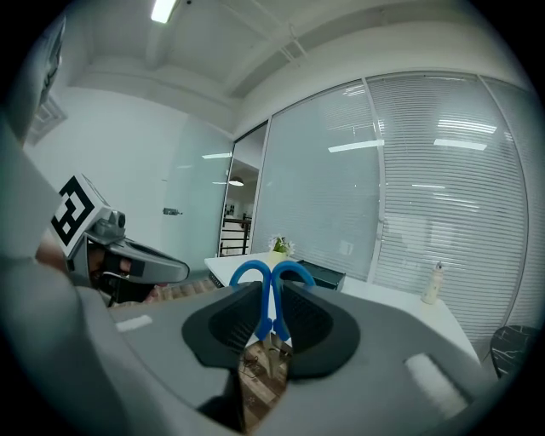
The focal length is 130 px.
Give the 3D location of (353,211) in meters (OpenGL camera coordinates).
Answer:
(0.517, 0.037, -0.746)

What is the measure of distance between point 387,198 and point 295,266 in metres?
0.84

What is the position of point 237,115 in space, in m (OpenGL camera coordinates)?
(-0.758, 2.154, -2.249)

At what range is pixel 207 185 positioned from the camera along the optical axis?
182.4 cm

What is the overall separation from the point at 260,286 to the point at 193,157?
206.7 centimetres

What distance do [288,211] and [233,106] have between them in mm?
2653

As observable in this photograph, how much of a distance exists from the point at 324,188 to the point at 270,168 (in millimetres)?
676

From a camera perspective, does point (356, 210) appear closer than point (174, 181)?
Yes

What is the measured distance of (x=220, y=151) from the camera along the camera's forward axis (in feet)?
6.35

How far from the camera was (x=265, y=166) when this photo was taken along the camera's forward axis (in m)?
1.40

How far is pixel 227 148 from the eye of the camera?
2.06 m

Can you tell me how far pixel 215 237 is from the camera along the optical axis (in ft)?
6.79

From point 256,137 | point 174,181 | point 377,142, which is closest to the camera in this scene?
point 377,142

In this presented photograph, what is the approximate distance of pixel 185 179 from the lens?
4.981 ft

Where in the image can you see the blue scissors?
[272, 295]

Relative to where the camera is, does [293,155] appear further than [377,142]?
Yes

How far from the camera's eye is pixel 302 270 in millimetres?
97

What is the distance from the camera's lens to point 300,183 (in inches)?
41.75
